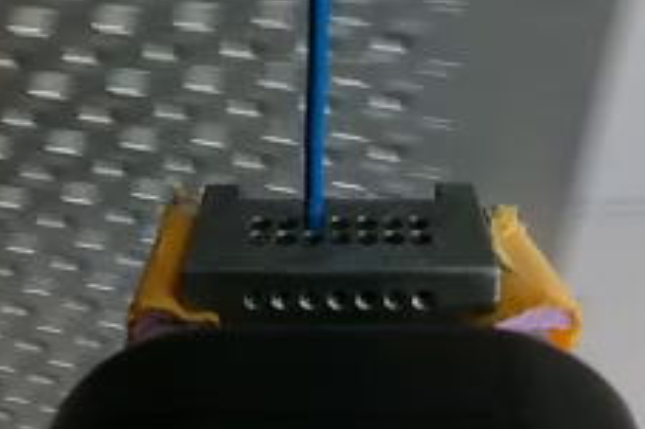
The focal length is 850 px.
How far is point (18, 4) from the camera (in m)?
0.21
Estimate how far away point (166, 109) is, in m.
0.23
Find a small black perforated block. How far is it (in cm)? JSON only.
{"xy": [399, 259], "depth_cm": 11.1}
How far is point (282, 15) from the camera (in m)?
0.21
